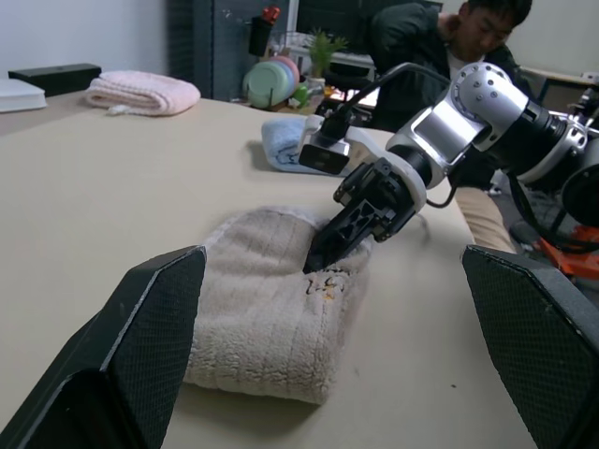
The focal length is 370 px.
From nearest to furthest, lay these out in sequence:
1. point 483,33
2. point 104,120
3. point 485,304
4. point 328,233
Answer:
1. point 485,304
2. point 328,233
3. point 104,120
4. point 483,33

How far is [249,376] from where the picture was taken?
18.8 centimetres

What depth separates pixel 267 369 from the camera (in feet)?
0.619

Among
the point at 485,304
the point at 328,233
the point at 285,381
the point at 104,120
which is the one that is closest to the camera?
the point at 485,304

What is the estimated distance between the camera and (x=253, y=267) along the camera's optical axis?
25.3 centimetres

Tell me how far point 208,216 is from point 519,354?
313mm

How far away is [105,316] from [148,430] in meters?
0.022

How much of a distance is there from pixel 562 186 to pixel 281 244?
0.249 meters

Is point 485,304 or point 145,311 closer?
point 145,311

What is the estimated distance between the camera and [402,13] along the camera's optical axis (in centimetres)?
102.2

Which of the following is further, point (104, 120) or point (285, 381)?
point (104, 120)

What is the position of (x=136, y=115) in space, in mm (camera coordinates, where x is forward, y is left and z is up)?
(618, 274, 188)

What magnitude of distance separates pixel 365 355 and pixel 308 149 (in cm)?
16.3

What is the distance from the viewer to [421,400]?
211mm

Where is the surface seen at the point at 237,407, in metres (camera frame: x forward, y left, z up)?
(0.190, 0.032, -0.095)

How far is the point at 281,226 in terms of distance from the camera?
0.293 m

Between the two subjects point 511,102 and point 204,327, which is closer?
point 204,327

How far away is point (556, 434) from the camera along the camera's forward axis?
65 millimetres

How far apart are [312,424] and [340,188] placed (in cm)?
17.8

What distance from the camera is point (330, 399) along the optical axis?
20.2 cm

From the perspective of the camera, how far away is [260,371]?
0.618 ft

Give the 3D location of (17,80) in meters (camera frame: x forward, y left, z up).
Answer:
(0.595, 0.460, 0.239)

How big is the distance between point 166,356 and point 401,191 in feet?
0.806
